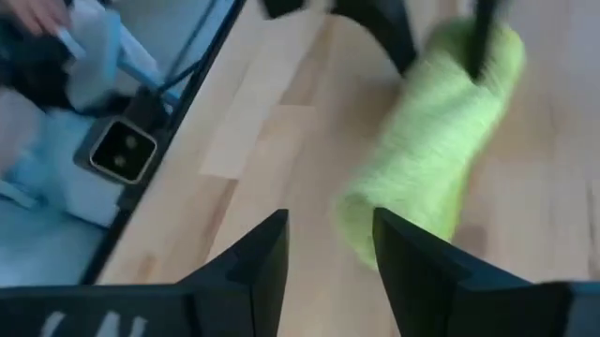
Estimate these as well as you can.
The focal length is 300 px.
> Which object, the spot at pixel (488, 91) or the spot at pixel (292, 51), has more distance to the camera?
The spot at pixel (292, 51).
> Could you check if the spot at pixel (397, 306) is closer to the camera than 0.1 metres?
Yes.
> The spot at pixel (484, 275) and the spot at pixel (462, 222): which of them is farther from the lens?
The spot at pixel (462, 222).
